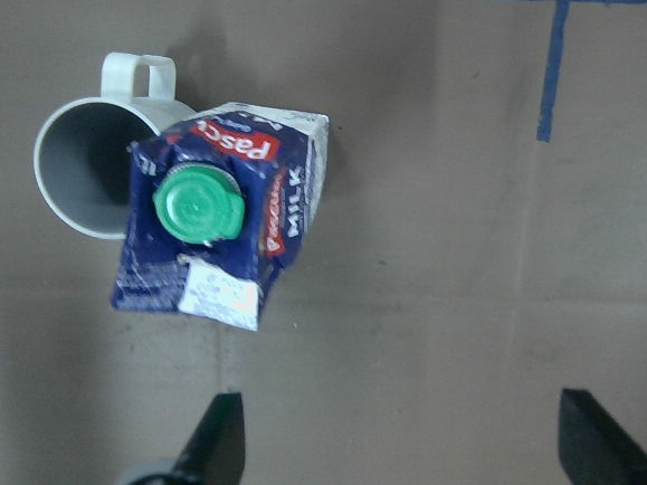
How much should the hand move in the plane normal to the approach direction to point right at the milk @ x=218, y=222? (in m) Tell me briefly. Move 0.071 meters left and 0.051 meters up.
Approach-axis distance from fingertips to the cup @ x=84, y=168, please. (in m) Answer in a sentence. The forward offset of the cup @ x=84, y=168 from the gripper's fingertips along the approach axis is 0.183 meters.
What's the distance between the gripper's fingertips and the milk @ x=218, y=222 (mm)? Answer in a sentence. The milk @ x=218, y=222 is located 106 millimeters from the end effector's fingertips.
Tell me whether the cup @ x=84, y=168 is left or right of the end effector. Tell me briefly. The cup @ x=84, y=168 lies to the gripper's left.
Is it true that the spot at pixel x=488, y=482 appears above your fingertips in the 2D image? No.
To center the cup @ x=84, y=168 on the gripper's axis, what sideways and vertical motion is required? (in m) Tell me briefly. Move the gripper 0.191 meters left and 0.074 meters up.
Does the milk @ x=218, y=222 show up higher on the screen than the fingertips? Yes.
